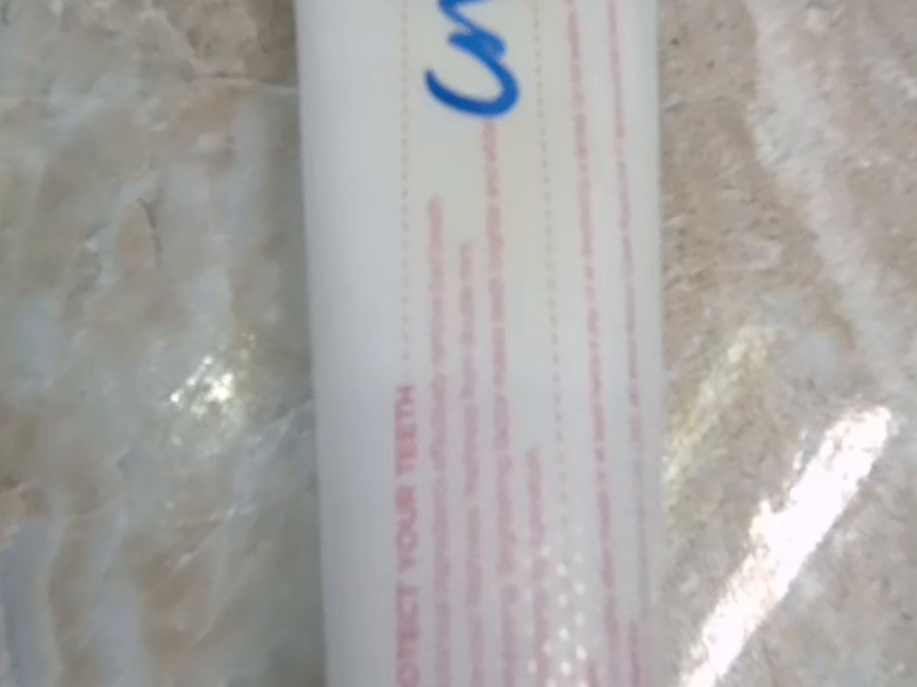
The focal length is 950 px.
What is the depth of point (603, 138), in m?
0.103
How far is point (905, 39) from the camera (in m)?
0.124
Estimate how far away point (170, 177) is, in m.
0.109
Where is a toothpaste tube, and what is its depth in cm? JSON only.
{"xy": [485, 314], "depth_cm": 9.7}
